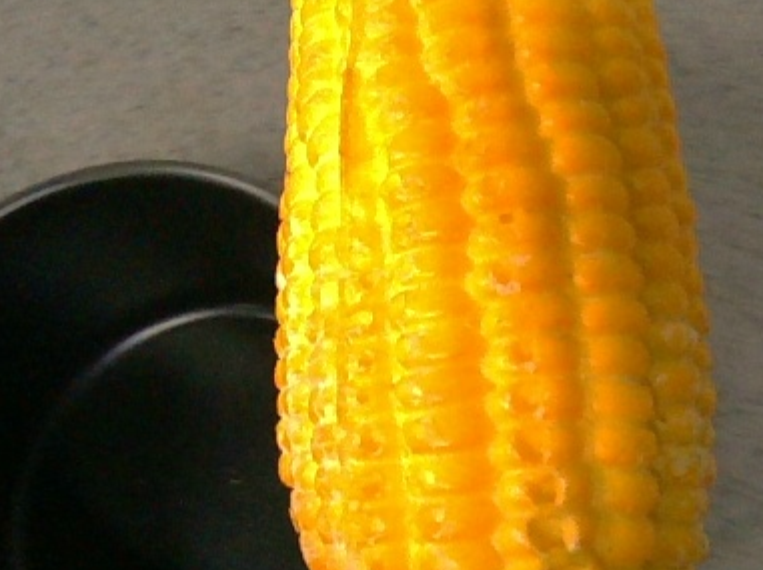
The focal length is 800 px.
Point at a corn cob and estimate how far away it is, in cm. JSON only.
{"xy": [489, 355], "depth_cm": 7.0}
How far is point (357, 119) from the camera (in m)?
0.078
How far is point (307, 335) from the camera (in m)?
0.080
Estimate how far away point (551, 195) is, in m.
0.073
